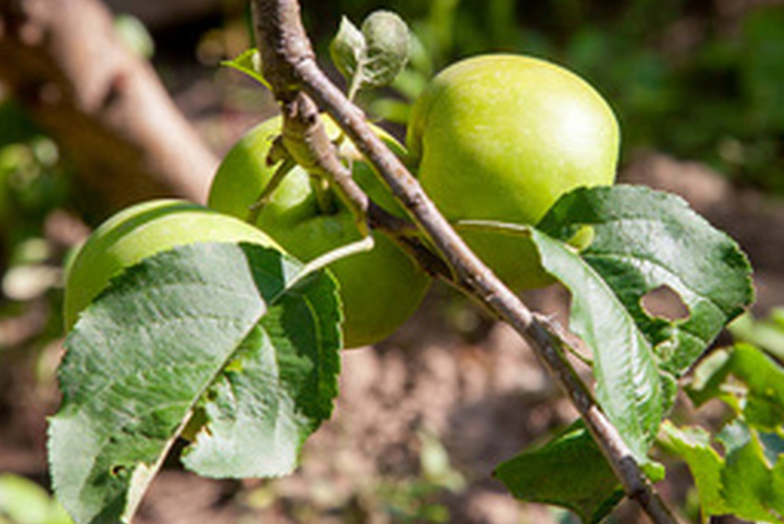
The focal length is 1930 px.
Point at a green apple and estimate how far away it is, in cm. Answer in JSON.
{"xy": [509, 151], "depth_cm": 54.6}
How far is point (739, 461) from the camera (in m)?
0.53
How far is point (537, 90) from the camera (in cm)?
55.7
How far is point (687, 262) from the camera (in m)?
0.52
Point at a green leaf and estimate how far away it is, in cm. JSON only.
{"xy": [185, 369], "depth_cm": 49.6}
